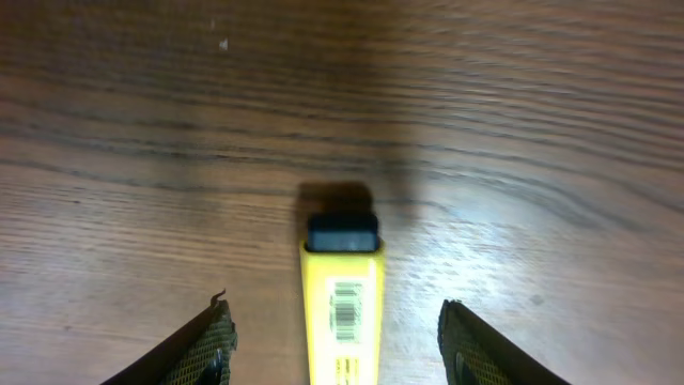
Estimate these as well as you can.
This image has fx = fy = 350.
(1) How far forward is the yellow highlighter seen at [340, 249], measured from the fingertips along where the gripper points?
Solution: Around 13 mm to go.
